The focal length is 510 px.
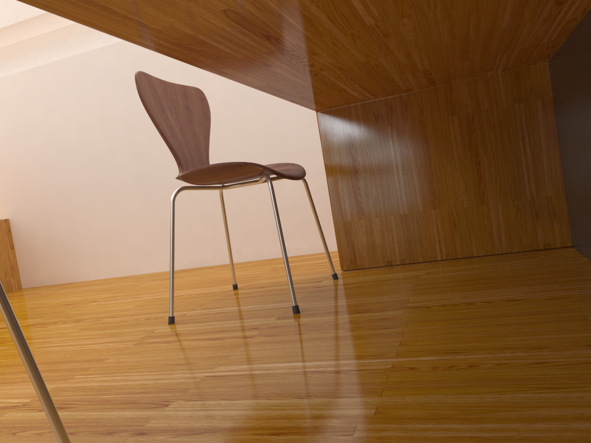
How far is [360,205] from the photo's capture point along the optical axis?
5.70ft

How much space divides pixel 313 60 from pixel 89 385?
2.54 ft

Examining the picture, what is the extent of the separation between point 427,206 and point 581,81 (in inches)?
24.2

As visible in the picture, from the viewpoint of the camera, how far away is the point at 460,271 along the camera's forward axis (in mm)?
1448

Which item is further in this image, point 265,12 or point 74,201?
point 74,201

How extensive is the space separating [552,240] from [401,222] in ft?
1.50

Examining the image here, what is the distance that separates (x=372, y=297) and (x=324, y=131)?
680mm

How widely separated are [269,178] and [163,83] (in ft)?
1.56

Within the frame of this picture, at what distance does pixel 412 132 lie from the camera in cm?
166

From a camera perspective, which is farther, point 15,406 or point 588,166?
point 588,166

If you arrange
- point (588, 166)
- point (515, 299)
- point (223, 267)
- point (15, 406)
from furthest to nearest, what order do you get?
point (223, 267)
point (588, 166)
point (515, 299)
point (15, 406)

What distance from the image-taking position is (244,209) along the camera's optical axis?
8.23 feet

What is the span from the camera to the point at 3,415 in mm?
871

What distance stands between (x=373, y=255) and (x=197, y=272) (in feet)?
3.27

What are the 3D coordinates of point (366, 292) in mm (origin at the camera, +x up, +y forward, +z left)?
(-191, 1382, -191)

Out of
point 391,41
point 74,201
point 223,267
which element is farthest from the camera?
point 74,201

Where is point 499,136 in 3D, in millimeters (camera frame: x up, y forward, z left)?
(263, 1579, -629)

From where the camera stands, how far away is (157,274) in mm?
2612

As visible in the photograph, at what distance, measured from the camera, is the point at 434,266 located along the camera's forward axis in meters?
1.59

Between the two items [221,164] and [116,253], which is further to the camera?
[116,253]

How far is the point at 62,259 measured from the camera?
289 cm

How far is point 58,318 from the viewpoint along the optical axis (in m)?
1.76

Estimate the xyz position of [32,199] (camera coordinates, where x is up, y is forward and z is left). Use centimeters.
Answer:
(13, 291, 150)
